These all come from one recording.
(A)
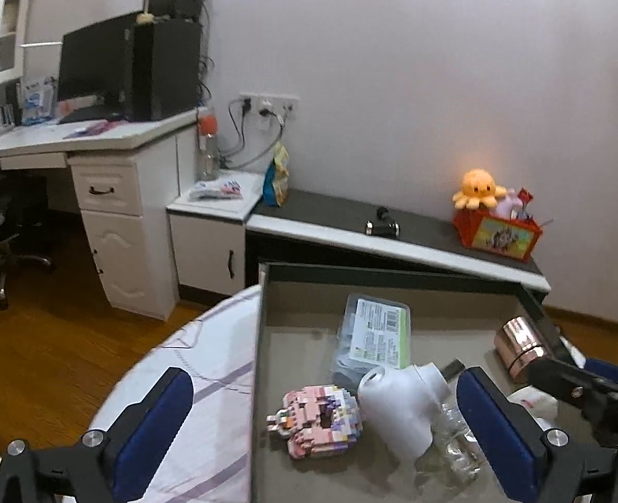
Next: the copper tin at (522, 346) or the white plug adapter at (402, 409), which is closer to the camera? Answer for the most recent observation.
The white plug adapter
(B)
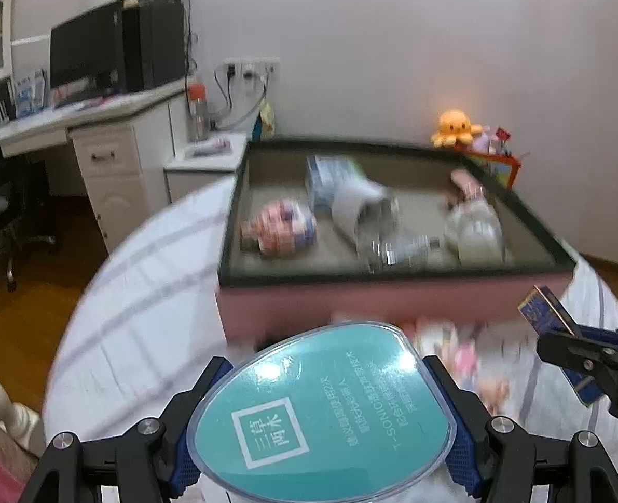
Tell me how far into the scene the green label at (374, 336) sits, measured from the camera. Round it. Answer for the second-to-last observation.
10 inches
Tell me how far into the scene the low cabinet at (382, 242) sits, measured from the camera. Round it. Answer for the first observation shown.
42 inches
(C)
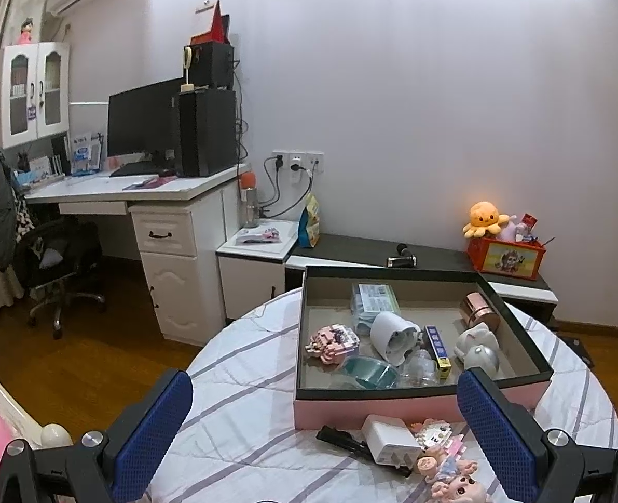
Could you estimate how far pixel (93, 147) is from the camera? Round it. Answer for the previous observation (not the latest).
35 inches
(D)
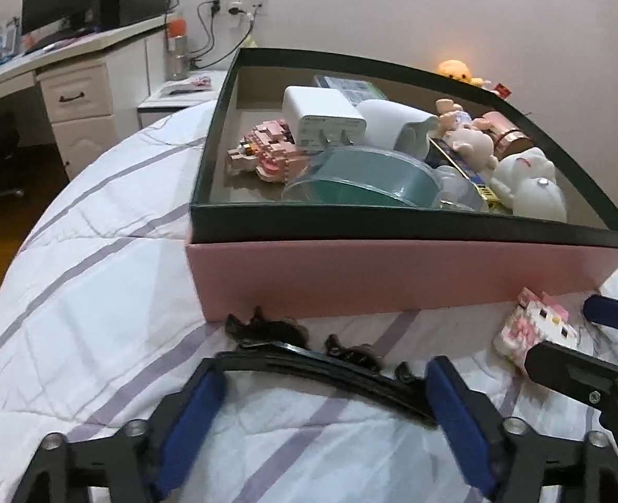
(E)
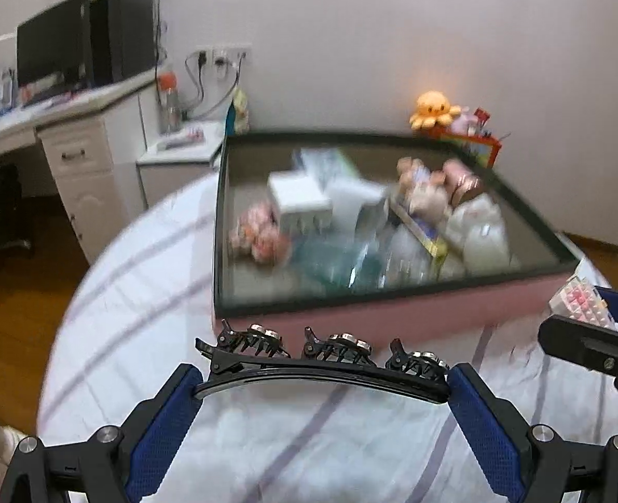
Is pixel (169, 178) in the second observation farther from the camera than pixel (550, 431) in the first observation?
Yes
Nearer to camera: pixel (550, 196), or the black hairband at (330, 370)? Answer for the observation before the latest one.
The black hairband at (330, 370)
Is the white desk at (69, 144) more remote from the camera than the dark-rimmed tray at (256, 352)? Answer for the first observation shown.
Yes
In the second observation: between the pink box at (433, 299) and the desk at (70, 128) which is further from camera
The desk
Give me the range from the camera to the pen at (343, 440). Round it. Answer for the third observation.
10 inches
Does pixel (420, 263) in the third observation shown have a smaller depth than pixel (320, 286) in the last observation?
No
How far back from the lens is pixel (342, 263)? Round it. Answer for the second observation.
10 inches
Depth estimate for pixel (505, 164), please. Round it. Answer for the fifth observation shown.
54 inches
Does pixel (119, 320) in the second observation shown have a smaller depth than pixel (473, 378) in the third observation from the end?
No
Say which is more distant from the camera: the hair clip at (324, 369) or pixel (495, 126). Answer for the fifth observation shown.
Pixel (495, 126)
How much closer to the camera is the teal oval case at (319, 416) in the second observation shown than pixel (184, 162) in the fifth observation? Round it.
38 inches
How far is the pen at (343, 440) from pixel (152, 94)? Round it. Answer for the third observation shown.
65 inches
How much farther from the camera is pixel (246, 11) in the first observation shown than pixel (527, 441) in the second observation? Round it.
36 inches
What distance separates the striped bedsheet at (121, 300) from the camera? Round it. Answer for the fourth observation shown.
5 inches
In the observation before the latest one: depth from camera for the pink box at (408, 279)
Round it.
5 inches
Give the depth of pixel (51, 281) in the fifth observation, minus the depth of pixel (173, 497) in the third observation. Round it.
36 inches
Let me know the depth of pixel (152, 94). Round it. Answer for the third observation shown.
52 inches
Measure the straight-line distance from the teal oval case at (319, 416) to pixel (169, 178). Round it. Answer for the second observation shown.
49 inches
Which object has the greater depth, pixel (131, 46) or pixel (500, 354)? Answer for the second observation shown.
Pixel (131, 46)
